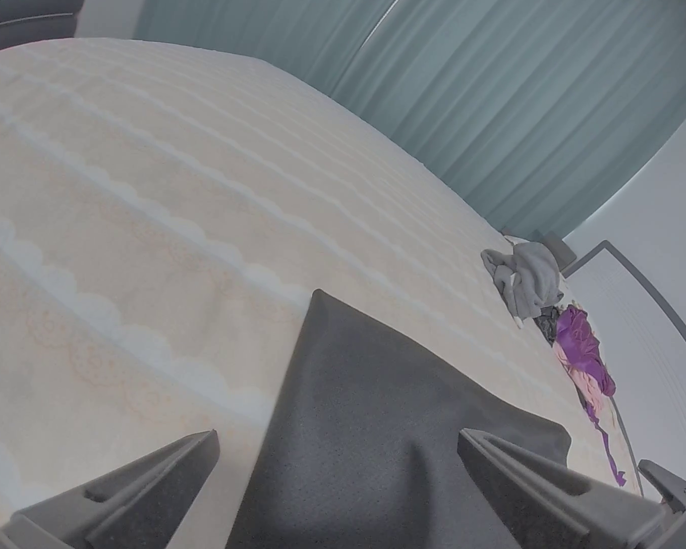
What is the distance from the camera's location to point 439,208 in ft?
2.047

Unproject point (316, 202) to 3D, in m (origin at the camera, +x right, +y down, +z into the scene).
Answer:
(-0.027, -0.075, 0.267)

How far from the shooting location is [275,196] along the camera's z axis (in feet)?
0.765

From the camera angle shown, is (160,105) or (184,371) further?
(160,105)

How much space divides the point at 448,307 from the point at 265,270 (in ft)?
0.690

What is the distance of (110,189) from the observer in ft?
0.443

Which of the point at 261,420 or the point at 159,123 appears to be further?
the point at 159,123

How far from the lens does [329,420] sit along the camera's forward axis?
0.339 feet

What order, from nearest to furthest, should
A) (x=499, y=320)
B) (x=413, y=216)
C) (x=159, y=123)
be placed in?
(x=159, y=123) → (x=499, y=320) → (x=413, y=216)

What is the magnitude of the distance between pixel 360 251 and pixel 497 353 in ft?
0.696

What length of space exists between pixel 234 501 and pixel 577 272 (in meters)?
1.781

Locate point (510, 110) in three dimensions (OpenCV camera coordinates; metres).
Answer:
(0.902, -0.924, 1.178)

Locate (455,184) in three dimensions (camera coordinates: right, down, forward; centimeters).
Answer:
(67.4, -55.4, 149.7)

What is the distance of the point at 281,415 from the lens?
105mm

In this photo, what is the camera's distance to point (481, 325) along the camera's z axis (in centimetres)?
30.8

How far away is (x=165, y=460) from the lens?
54 millimetres

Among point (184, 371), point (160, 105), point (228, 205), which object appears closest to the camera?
point (184, 371)

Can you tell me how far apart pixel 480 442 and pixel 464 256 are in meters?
0.448

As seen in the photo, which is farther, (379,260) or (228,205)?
(379,260)

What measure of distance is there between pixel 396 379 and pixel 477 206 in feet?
5.588

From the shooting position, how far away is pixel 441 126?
4.369 ft

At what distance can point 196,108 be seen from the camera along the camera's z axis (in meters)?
0.280

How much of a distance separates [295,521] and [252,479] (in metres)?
0.024
